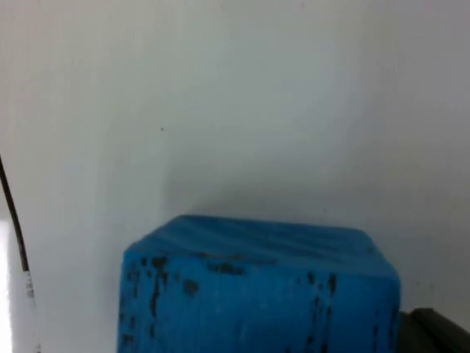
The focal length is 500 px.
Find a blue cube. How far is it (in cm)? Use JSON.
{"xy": [256, 313], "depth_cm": 9.1}
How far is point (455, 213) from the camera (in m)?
0.130
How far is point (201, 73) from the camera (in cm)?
13.7
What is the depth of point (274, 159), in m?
0.136
